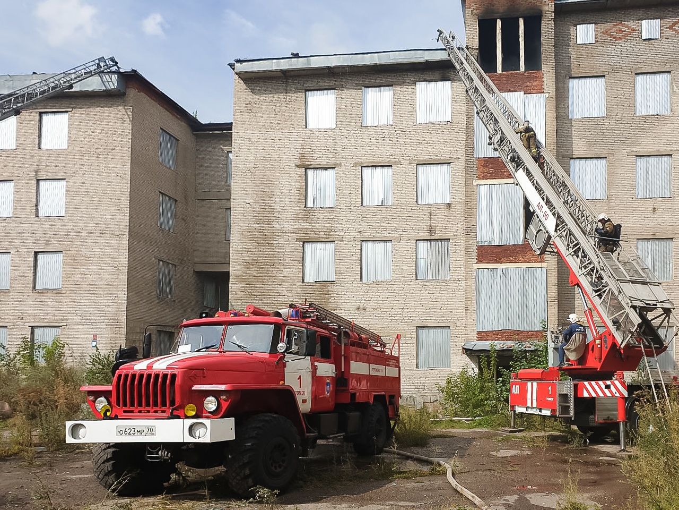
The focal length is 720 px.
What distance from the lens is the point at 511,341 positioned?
84.3 feet

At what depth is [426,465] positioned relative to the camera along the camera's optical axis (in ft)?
41.1

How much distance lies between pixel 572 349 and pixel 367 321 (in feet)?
41.0

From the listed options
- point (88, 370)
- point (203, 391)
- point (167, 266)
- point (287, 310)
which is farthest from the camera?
point (167, 266)

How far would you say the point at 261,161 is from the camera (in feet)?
96.3

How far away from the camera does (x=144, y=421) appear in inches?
353

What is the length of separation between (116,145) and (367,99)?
34.4ft

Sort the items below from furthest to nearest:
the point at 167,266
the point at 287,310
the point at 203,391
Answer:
the point at 167,266, the point at 287,310, the point at 203,391

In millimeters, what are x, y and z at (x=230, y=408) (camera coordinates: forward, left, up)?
(9414, 1426, -2002)

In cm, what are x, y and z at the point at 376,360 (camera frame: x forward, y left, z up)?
(1491, -78, -218)

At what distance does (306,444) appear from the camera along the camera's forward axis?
35.8ft

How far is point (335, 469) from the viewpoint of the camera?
11.7 metres

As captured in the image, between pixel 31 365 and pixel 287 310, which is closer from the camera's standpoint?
pixel 287 310

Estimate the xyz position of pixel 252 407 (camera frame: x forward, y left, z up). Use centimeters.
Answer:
(996, 120, -211)

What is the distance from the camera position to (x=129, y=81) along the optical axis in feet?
98.0

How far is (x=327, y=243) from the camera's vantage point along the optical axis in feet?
93.8

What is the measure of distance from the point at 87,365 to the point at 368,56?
1655 centimetres

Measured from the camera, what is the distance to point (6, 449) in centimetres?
1402

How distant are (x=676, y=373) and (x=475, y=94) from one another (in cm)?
1213

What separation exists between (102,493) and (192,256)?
24883 mm

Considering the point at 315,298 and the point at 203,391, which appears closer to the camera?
the point at 203,391

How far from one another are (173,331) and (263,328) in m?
22.4

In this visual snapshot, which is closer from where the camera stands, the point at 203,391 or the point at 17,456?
the point at 203,391
